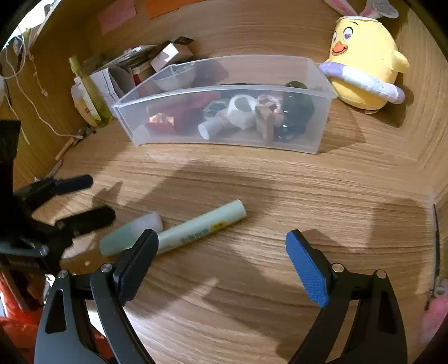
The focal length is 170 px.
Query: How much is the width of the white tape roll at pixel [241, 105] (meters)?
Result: 0.03
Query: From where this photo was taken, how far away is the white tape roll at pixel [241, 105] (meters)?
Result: 0.15
